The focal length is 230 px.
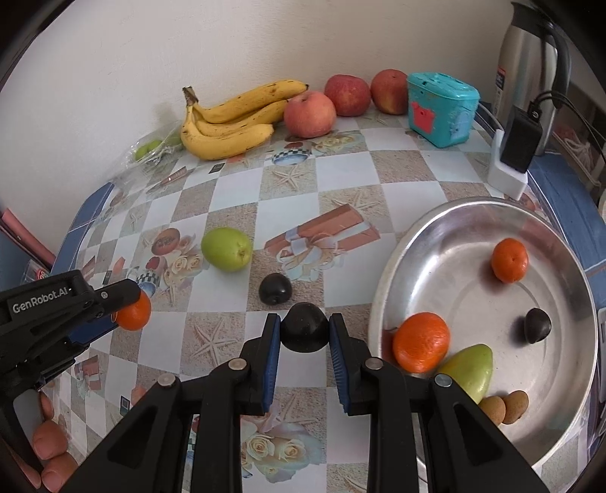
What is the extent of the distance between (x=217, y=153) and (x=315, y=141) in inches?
5.76

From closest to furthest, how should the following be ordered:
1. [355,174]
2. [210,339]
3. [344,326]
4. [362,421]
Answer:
[344,326] → [362,421] → [210,339] → [355,174]

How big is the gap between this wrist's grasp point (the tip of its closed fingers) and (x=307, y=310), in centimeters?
1.6

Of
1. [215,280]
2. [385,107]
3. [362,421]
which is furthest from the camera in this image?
[385,107]

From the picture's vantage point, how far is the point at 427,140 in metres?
0.247

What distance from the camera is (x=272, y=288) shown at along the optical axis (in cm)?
17.4

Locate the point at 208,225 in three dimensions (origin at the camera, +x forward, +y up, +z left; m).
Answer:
(0.252, 0.041, 0.108)

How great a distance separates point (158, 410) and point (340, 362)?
2.65 inches

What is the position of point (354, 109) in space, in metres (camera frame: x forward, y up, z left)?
(0.288, 0.227, -0.079)

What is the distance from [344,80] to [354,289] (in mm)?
305

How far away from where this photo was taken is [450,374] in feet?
0.350

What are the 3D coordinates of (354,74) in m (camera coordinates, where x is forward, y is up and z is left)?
(0.308, 0.333, -0.093)

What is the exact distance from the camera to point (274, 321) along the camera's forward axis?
110 mm

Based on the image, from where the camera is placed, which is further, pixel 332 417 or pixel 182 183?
pixel 182 183

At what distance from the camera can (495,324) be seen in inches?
5.22

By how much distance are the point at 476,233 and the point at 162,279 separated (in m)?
0.326

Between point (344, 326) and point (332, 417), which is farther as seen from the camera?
point (332, 417)

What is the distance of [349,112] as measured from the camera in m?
0.296

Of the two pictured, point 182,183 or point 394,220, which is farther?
point 182,183

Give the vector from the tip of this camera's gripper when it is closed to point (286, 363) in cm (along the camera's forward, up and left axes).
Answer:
(3.2, -4.0, 1.3)

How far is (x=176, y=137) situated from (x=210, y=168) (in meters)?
0.140

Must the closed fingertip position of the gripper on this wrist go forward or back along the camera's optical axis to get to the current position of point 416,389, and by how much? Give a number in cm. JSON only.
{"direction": "back", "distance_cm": 6.3}

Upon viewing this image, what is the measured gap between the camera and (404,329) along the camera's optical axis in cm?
12.8

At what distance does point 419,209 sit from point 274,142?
0.229m

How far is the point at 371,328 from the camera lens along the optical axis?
13.0 cm

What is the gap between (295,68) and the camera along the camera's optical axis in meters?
0.305

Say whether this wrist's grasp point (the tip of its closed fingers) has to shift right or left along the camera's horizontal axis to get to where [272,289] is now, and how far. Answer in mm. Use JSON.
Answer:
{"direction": "left", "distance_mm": 23}
